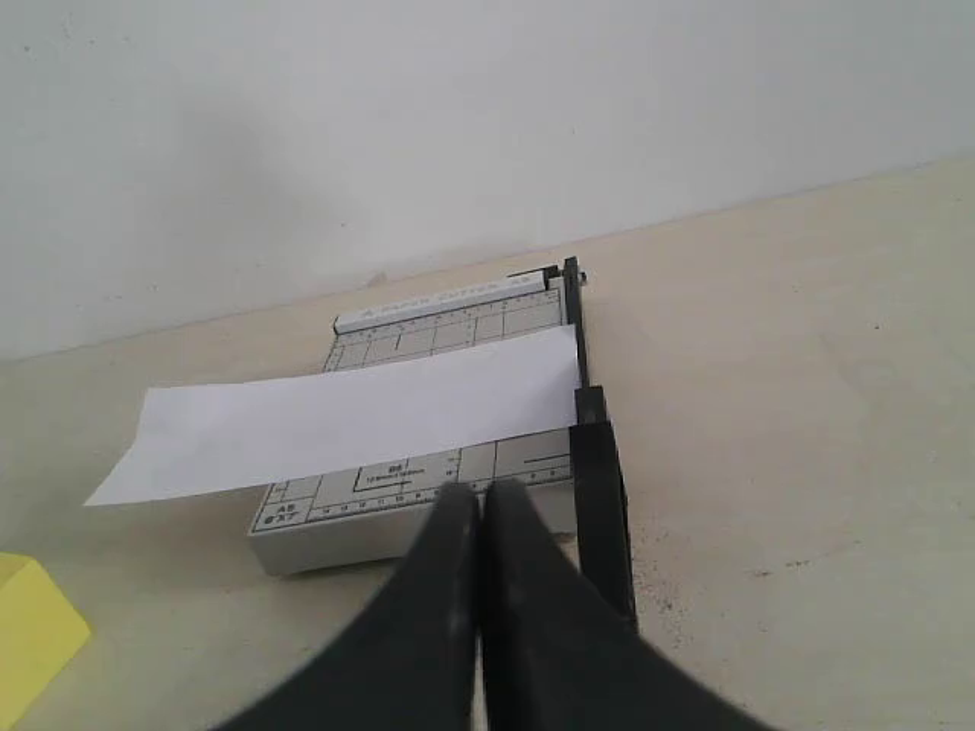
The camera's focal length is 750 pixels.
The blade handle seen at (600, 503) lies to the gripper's right.
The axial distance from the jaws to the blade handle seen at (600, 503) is 15 centimeters.
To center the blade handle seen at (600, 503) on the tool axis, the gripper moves 5 centimeters to the right and 9 centimeters down.
